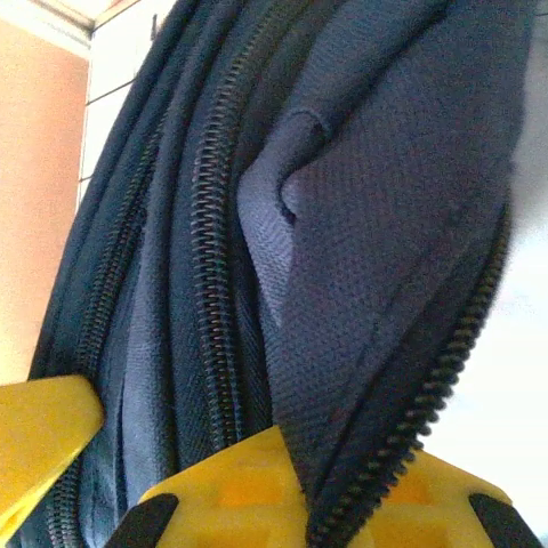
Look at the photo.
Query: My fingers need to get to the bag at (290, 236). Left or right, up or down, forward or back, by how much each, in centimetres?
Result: 0.6cm to the left, 3.8cm up, 2.1cm forward.
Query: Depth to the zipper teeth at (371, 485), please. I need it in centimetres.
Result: ~6.7cm.
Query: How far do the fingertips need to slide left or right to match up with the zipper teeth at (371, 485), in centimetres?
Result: 0.7cm to the right.
